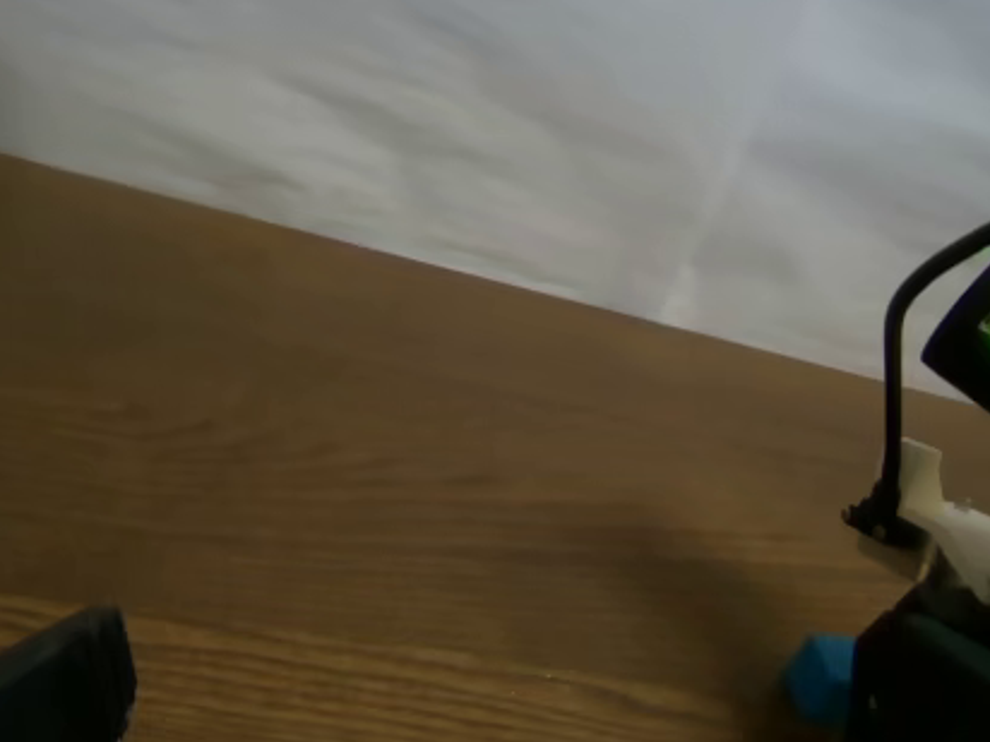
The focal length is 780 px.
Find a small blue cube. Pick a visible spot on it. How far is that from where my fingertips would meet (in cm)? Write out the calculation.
Where the fingertips would meet: pixel (496, 662), depth ≈ 9.6 cm
Small blue cube: pixel (818, 675), depth ≈ 34.0 cm
Ahead = object depth - fingertip depth = 34.0 - 9.6 = 24.4 cm
Right of the fingertips ≈ 14.2 cm
Down from the fingertips ≈ 9.7 cm
Total distance = √(ahead² + right² + down²) = √(24.4² + 14.2² + 9.7²) = 29.9 cm
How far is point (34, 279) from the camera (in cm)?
44.2
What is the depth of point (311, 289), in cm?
53.4
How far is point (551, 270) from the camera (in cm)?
64.8
